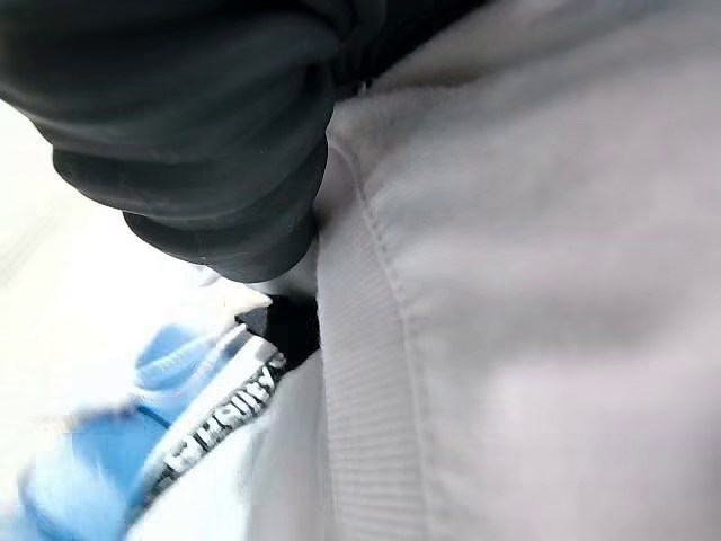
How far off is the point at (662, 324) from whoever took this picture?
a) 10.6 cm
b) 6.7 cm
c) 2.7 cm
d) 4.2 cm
b) 6.7 cm
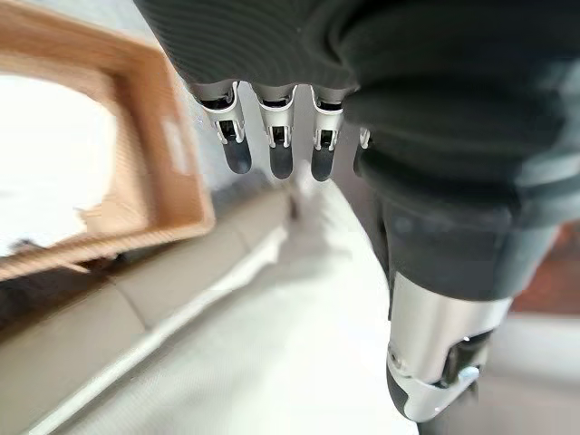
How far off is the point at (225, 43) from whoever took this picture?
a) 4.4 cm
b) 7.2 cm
b) 7.2 cm
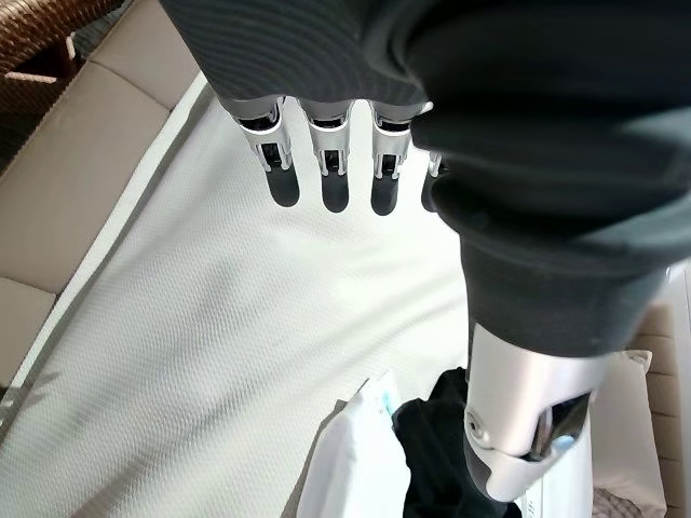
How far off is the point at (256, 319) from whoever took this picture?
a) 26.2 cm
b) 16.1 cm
a) 26.2 cm
